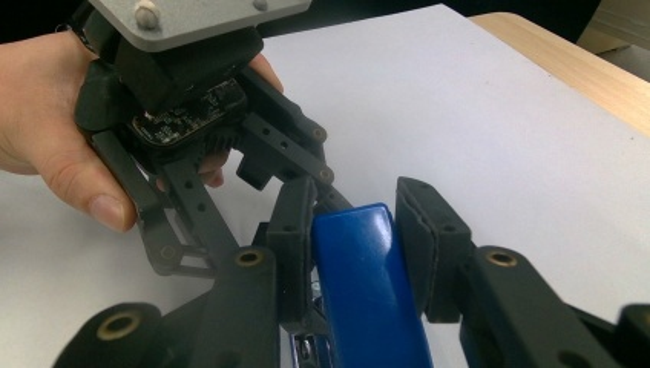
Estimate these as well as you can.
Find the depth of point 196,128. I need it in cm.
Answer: 13.5 cm
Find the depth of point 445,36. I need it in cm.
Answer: 36.8 cm
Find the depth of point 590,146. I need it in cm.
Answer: 22.9 cm
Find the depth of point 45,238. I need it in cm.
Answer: 21.7 cm
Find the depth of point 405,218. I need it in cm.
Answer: 8.3 cm
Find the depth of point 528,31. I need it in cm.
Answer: 41.1 cm
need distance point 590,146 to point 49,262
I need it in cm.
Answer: 36.2 cm
